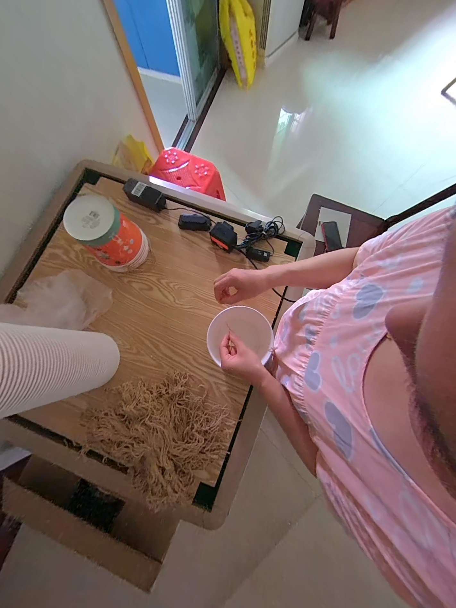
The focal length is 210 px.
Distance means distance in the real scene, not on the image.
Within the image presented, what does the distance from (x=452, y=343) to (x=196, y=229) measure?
659 millimetres

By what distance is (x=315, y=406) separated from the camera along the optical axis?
297mm

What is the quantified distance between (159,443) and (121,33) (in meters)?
1.50

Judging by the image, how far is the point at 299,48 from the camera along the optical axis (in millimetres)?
1693

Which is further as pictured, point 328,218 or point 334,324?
point 328,218

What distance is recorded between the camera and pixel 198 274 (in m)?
0.68

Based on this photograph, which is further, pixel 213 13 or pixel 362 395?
pixel 213 13

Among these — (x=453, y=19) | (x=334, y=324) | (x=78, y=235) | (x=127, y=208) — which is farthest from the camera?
(x=453, y=19)

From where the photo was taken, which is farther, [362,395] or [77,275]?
[77,275]

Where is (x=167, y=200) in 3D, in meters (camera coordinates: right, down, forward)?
(-0.207, -0.354, 0.712)

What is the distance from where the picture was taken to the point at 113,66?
2.959 ft

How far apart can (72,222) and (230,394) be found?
0.62 m

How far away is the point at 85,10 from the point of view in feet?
2.48

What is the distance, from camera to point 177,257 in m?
0.69

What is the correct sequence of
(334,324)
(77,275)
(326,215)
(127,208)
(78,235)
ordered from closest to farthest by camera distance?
(334,324)
(78,235)
(77,275)
(127,208)
(326,215)

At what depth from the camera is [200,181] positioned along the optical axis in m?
0.94

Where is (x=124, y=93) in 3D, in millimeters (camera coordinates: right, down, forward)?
(-492, -1003, 993)

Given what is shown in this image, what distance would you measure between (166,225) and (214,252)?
0.19 meters

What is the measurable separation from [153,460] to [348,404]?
51.0 centimetres

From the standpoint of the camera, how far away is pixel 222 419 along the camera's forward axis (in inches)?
23.23

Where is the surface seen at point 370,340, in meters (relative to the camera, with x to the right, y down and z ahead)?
(0.177, 0.045, 0.258)

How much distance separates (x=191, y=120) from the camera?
1.65m

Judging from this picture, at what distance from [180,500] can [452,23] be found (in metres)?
3.02
